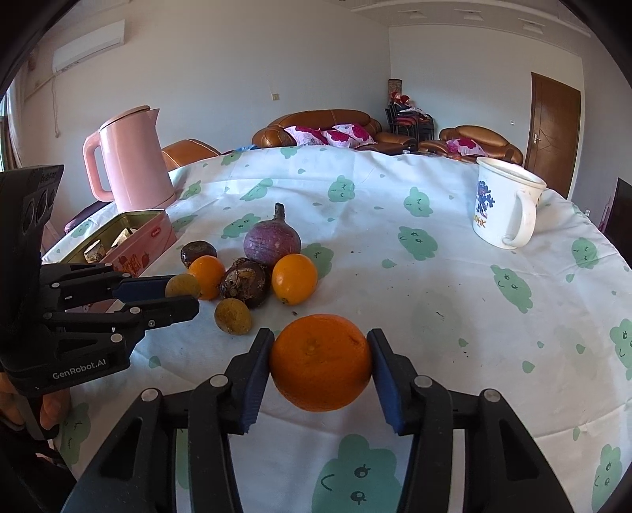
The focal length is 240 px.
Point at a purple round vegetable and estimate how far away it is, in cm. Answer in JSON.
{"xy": [273, 239], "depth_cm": 19.6}
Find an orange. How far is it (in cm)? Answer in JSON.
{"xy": [321, 355], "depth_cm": 9.3}
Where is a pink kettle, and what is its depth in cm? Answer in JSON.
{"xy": [137, 171], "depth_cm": 33.9}
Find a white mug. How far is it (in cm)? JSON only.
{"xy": [508, 191], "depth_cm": 19.5}
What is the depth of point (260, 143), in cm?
230.4
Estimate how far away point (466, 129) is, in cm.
264.7
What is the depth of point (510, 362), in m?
0.126
